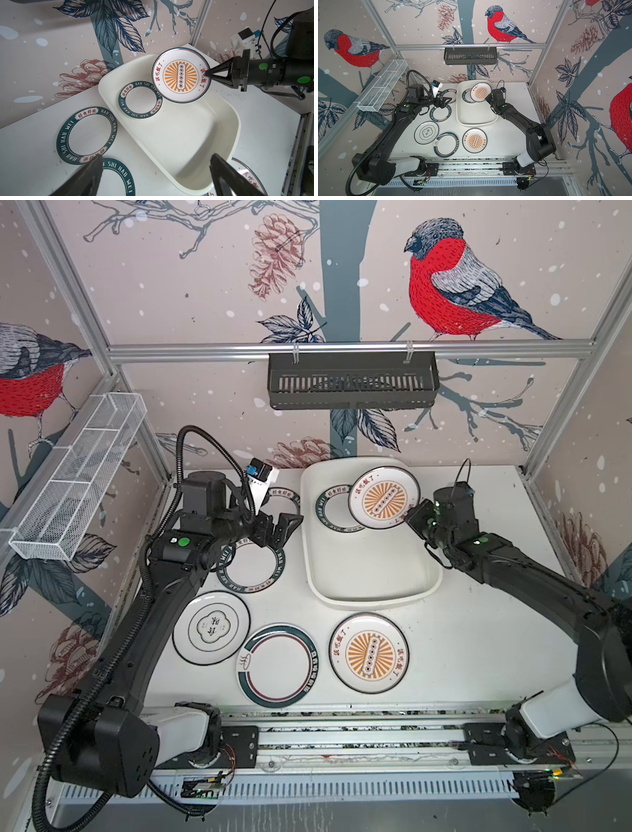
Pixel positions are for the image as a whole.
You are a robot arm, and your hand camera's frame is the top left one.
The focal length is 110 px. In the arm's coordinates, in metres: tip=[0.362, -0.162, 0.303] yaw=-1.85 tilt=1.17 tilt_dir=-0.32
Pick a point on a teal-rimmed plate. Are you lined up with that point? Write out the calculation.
Teal-rimmed plate: at (140, 100)
Where the gripper would land if lowered straight down: (147, 184)
Error right in the image ≈ -0.041 m
Error up in the image ≈ 0.266 m
Image right, in the arm's axes = (cos(yaw), sin(yaw)) = (cos(-1.85), sin(-1.85)) = (-0.276, -0.961)
Image up, in the arm's axes = (-sin(yaw), cos(yaw)) = (0.961, -0.276)
Move = error right * image right + error up * image up = -0.041 * (-0.276, -0.961) + 0.266 * (0.961, -0.276) = (0.267, -0.034) m
Target = tip + move = (0.362, -0.162) + (0.267, -0.034) = (0.629, -0.196) m
Length of the move = sqrt(0.267^2 + (-0.034)^2) = 0.269 m
Lined up (within 0.02 m)? 0.269 >= 0.02, so no
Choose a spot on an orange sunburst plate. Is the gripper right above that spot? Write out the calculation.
Orange sunburst plate: at (181, 75)
Where the gripper would land if lowered straight down: (147, 184)
Error right in the image ≈ 0.091 m
Error up in the image ≈ 0.246 m
Image right, in the arm's axes = (cos(yaw), sin(yaw)) = (cos(-1.85), sin(-1.85)) = (-0.276, -0.961)
Image up, in the arm's axes = (-sin(yaw), cos(yaw)) = (0.961, -0.276)
Move = error right * image right + error up * image up = 0.091 * (-0.276, -0.961) + 0.246 * (0.961, -0.276) = (0.211, -0.155) m
Target = tip + move = (0.362, -0.162) + (0.211, -0.155) = (0.573, -0.317) m
Length of the move = sqrt(0.211^2 + (-0.155)^2) = 0.262 m
Lined up (within 0.02 m)? 0.262 >= 0.02, so no
